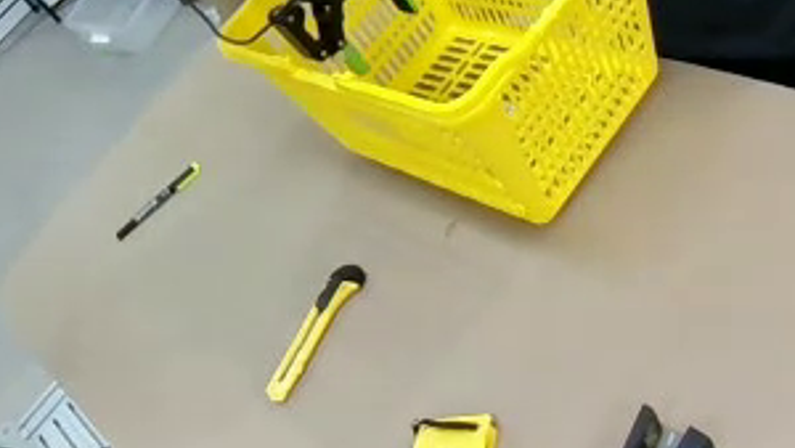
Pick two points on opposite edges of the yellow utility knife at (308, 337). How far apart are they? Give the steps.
Real span ≈ 14.2 cm
Edge pixels: (270, 395), (356, 265)
Apparent span = √((356 - 270)² + (395 - 265)²) = 156 px
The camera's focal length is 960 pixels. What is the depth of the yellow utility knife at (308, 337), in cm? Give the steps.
Distance from the camera = focal length · real span / apparent span = 960 · 14.2 / 156 = 87.4 cm
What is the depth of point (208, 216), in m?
1.076
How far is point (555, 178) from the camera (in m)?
0.759
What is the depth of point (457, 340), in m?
0.772
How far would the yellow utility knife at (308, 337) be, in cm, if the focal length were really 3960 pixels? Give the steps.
Distance from the camera = focal length · real span / apparent span = 3960 · 14.2 / 156 = 360.5 cm
